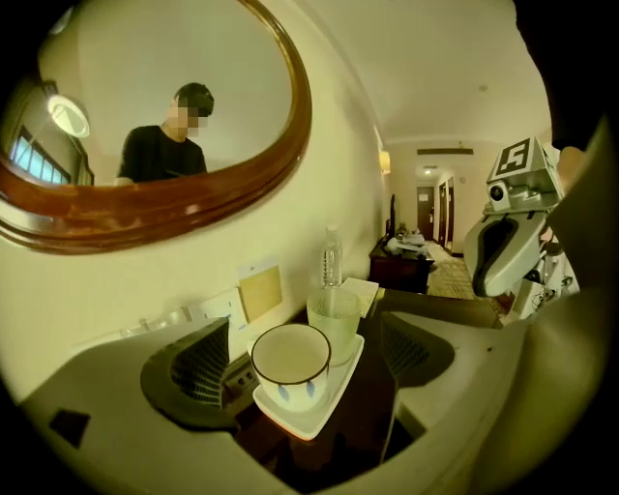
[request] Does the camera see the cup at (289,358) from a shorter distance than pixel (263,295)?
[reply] yes
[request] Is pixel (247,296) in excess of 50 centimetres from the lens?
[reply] no
